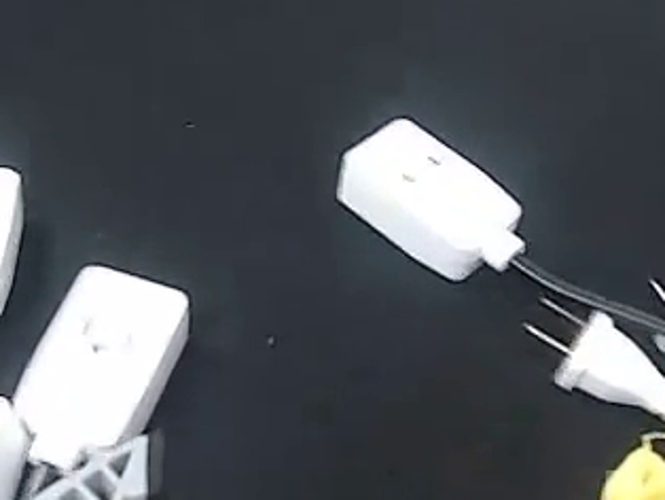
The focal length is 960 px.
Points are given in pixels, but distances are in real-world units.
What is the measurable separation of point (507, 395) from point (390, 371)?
0.104 ft

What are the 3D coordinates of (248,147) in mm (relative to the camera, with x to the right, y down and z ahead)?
(-27, -33, 315)

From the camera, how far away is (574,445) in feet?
0.865

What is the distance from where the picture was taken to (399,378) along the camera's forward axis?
26.8 cm

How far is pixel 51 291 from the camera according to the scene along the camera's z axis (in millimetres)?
267

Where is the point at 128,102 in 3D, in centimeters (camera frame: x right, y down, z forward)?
(-6.8, -4.9, 31.9)

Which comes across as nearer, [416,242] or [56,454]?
[56,454]

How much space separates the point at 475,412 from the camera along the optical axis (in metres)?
0.265

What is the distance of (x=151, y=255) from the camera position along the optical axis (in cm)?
28.1

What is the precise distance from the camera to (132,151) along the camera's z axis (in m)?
0.306

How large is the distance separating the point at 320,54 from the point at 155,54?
0.059m

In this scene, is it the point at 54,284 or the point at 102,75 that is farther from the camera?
the point at 102,75

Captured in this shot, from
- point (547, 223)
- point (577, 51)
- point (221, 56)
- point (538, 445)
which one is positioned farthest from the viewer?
point (577, 51)

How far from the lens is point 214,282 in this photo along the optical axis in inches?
10.95

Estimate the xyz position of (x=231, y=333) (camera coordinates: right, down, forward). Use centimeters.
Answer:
(-2.8, 2.3, 26.8)

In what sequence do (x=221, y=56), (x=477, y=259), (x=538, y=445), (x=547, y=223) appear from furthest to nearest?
(x=221, y=56) > (x=547, y=223) > (x=477, y=259) > (x=538, y=445)

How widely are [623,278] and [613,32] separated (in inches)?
4.65

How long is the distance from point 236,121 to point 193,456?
0.124 m

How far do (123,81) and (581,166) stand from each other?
0.508 feet

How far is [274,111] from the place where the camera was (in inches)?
12.89

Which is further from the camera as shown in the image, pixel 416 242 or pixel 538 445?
pixel 416 242

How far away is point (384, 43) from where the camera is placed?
0.358 meters

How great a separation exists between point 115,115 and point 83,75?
0.022 meters
